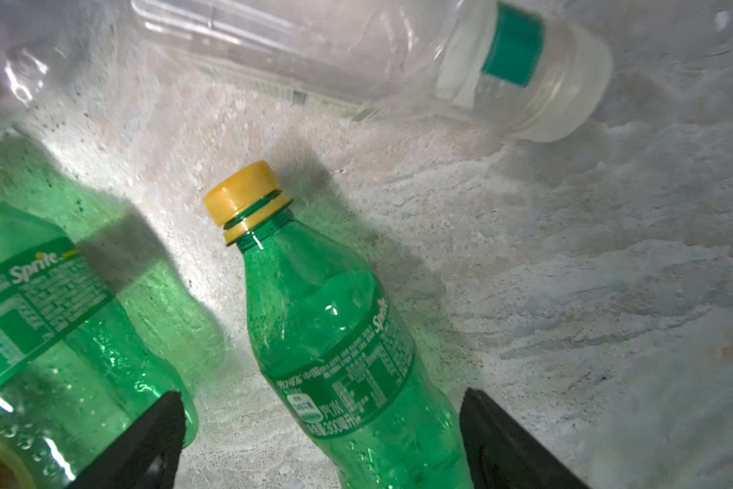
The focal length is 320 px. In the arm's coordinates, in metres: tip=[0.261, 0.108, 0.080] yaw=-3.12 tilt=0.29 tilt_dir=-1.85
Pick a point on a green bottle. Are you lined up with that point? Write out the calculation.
Green bottle: pixel (330, 339)
Where the gripper would land: (311, 370)
Offset right in the picture: about 0.006 m
Offset up in the picture: about 0.010 m
Picture right, in the arm's axes = (cos(yaw), sin(yaw)) = (cos(-3.12), sin(-3.12)) = (-1.000, -0.022)
Picture up, in the arm's axes = (-sin(yaw), cos(yaw)) = (0.022, -1.000)
Move = offset right * picture right + offset up * picture up = 0.006 * (-1.000, -0.022) + 0.010 * (0.022, -1.000) = (-0.006, -0.010) m
Goal = tip + move = (0.261, 0.108) + (-0.006, -0.010) = (0.255, 0.098) m
Distance to move = sqrt((-0.006)^2 + (-0.010)^2) = 0.012 m
Lined up (within 0.02 m)? 0.012 < 0.02, so yes
